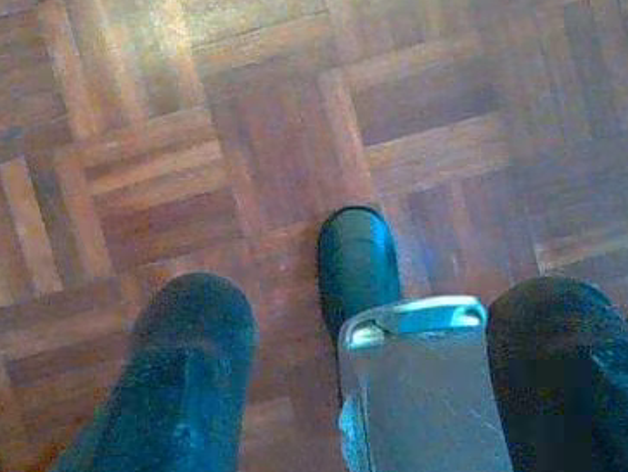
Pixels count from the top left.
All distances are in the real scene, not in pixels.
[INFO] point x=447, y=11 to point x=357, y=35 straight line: 8.4cm
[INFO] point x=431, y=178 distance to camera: 64.4cm
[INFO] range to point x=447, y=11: 64.2cm
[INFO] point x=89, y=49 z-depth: 65.4cm
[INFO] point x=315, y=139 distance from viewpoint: 64.6cm
